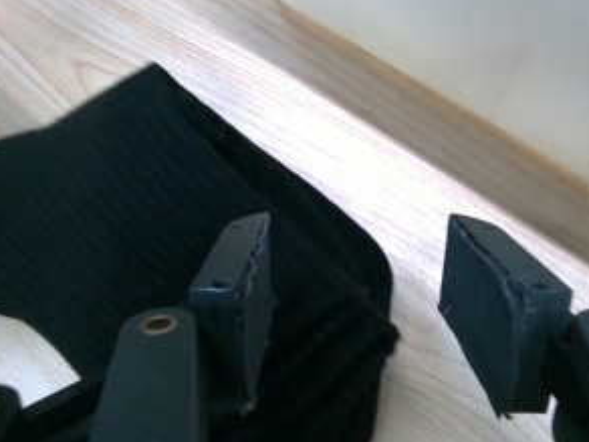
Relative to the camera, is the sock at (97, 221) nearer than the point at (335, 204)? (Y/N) Y
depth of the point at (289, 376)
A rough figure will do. approximately 10 cm
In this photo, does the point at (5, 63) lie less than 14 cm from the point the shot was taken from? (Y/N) N
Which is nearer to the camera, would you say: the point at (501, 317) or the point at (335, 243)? the point at (501, 317)
